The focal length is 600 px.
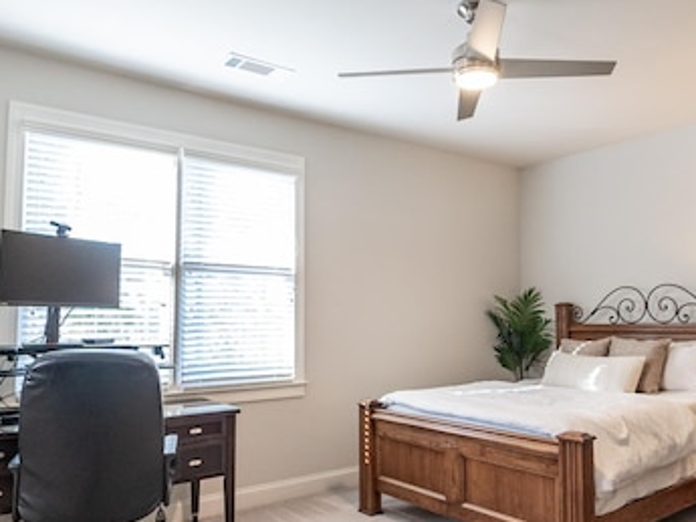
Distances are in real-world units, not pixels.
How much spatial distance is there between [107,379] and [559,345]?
3.87 metres

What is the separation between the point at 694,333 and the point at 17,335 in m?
4.59

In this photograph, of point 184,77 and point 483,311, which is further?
point 483,311

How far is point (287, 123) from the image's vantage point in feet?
15.2

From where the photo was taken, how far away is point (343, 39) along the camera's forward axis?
3379 millimetres

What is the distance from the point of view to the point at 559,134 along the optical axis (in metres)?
4.92

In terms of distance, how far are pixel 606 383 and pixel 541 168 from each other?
259 centimetres

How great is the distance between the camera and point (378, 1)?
2968 mm

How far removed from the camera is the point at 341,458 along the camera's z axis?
4.63 metres

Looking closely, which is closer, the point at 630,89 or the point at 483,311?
the point at 630,89

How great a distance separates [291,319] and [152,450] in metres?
1.90

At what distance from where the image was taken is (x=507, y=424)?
10.2 feet

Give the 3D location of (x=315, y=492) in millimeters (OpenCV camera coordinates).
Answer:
(-221, 1714, 4419)

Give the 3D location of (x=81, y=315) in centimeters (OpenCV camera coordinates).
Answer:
(-154, 33, 372)

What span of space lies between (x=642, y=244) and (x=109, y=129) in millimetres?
4141

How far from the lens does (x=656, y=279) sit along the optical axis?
4.78 meters

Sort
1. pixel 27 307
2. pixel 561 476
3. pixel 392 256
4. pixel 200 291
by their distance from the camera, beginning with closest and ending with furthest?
pixel 561 476 → pixel 27 307 → pixel 200 291 → pixel 392 256

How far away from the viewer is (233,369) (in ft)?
13.9

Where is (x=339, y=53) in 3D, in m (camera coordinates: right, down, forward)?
(-0.03, -1.20, 3.55)

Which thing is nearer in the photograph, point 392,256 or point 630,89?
point 630,89

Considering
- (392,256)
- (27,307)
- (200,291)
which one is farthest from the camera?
(392,256)

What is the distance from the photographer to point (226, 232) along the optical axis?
14.2 ft

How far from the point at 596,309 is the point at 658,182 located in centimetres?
123
